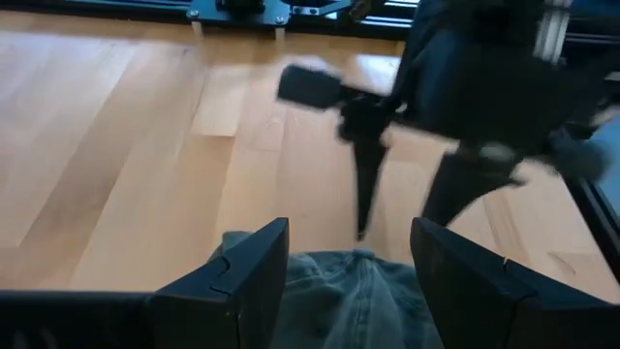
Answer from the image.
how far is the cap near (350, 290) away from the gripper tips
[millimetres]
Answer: Approximately 117 mm.
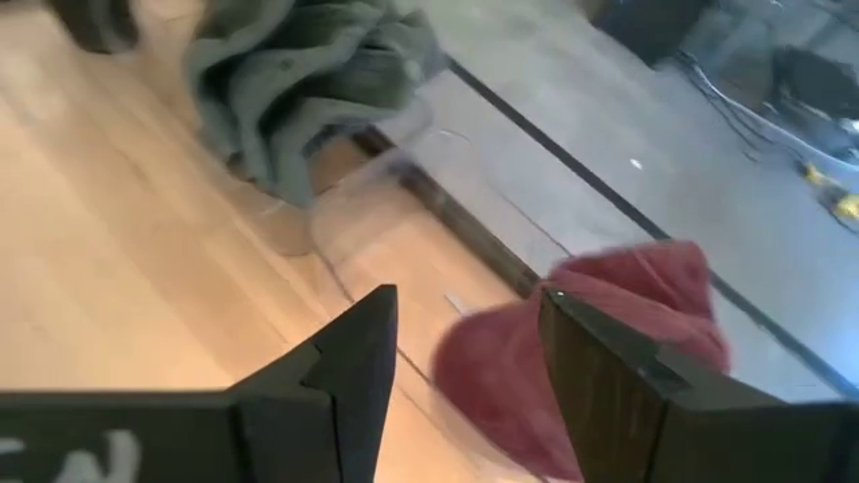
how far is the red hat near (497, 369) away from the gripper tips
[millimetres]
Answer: Approximately 210 mm.
